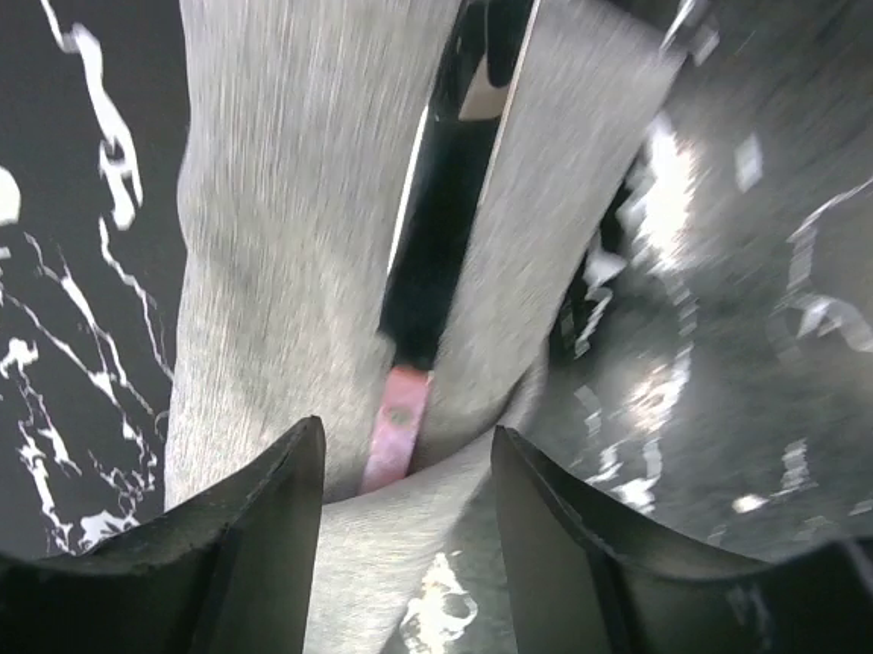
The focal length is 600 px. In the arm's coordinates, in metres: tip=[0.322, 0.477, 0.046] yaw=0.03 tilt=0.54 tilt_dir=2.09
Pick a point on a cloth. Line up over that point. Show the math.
Cloth: at (310, 85)
Going straight down, the gripper lands at: (421, 409)
Gap right in the picture ≈ -0.027 m
Gap up in the picture ≈ 0.082 m
Picture right, in the arm's axes = (cos(yaw), sin(yaw)) = (cos(0.03), sin(0.03)) = (1.000, 0.030)
Picture up, in the arm's axes = (-sin(yaw), cos(yaw)) = (-0.030, 1.000)
Move = gap right * picture right + gap up * picture up = -0.027 * (1.000, 0.030) + 0.082 * (-0.030, 1.000) = (-0.029, 0.081) m
Goal = tip + move = (0.322, 0.477) + (-0.029, 0.081) = (0.293, 0.558) m
Distance to move = sqrt((-0.029)^2 + 0.081^2) = 0.086 m
Lined up before the move (within 0.02 m)? 0.086 >= 0.02, so no
